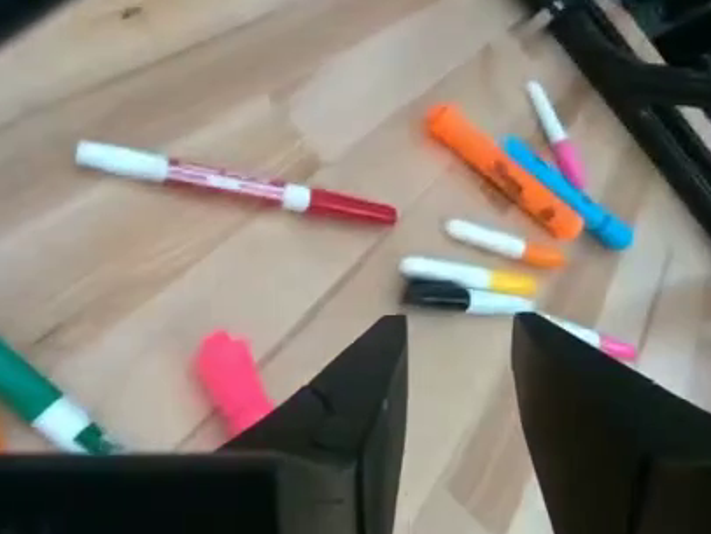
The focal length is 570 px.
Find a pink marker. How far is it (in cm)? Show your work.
Position in the image: (225, 359)
Opposite edges: (209, 392), (256, 368)
Span in the image = √((256 - 209)² + (392 - 368)²) = 53 px
Actual span ≈ 1.7 cm
Distance = focal length · actual span / span in the image = 570 · 1.7 / 53 = 18.3 cm
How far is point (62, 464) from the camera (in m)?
0.035
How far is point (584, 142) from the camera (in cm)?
43.8
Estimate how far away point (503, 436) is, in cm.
27.4
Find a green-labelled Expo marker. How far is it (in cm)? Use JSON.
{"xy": [11, 377], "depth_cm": 16.0}
